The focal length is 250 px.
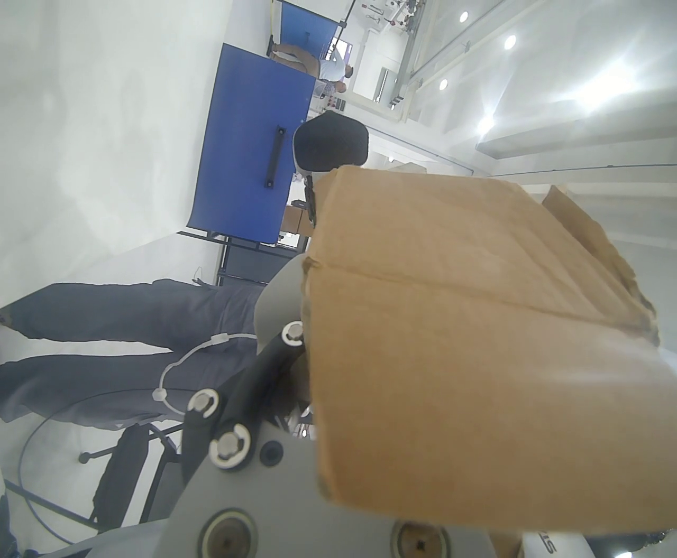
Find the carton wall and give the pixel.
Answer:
(466,343)

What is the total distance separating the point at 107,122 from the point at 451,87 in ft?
20.882

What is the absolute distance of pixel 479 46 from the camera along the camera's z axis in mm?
3971

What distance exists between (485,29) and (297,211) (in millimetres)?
5454

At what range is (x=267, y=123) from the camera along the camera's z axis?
54.5 centimetres

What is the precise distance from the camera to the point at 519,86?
368.9 centimetres

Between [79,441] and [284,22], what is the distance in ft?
17.142

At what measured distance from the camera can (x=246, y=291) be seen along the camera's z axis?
2.838ft

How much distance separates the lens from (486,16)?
11.680 ft

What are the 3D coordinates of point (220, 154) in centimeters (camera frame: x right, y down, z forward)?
(-22.6, -26.0, 51.9)

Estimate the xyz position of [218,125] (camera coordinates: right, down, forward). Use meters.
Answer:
(-0.223, -0.310, 0.500)

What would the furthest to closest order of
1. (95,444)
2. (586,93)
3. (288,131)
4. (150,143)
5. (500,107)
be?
(500,107) > (586,93) > (95,444) > (288,131) > (150,143)

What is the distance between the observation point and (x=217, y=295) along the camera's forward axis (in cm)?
82.2

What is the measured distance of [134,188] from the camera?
0.926 feet

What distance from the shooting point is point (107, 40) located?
0.582ft

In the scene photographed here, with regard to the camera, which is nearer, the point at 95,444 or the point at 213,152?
the point at 213,152

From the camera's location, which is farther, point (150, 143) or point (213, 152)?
point (213, 152)

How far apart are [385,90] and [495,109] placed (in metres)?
2.546
